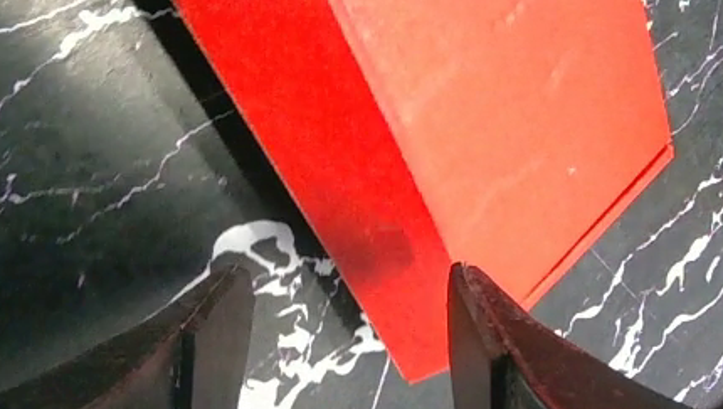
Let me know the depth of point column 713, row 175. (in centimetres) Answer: 27.5 centimetres
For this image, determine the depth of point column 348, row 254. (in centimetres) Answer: 15.8 centimetres
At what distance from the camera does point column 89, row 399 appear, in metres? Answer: 0.079 metres
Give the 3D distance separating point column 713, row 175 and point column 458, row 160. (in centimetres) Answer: 16.9 centimetres
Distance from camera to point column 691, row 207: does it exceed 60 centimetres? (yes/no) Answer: no
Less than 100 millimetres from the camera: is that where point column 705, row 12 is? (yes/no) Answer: no
